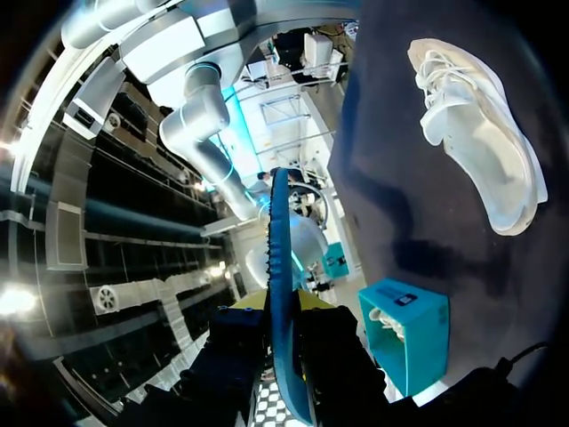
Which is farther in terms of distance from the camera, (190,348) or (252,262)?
(190,348)

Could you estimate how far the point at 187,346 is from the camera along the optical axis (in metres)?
3.628

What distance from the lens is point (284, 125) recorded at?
10.902 feet

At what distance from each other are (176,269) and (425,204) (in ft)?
18.058

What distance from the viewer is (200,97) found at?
369 mm

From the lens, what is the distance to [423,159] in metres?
0.294

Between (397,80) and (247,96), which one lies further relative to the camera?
(247,96)

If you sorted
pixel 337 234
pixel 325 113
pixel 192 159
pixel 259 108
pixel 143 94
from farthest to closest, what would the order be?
pixel 143 94
pixel 259 108
pixel 325 113
pixel 337 234
pixel 192 159

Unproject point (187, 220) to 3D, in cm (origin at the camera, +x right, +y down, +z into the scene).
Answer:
(-304.2, 7.6, 544.0)

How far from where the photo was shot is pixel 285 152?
13.714ft

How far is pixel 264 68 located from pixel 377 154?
8.710 feet

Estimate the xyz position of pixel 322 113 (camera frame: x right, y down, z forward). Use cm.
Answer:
(63.6, -168.7, 266.5)

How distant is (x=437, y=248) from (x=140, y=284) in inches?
183.04

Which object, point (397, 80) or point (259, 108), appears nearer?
point (397, 80)

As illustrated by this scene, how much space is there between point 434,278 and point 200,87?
78.4cm

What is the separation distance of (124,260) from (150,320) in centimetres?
145.9

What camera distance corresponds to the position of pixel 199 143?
16.87 inches

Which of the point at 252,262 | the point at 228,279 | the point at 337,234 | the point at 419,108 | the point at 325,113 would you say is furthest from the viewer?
the point at 228,279

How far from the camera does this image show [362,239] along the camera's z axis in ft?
2.721

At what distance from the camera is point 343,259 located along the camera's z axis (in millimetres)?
1482

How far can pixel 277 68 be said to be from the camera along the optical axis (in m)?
2.114

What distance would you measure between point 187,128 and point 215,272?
6.706m

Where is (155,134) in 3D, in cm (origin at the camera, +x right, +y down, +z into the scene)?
(-362.1, -235.2, 404.7)
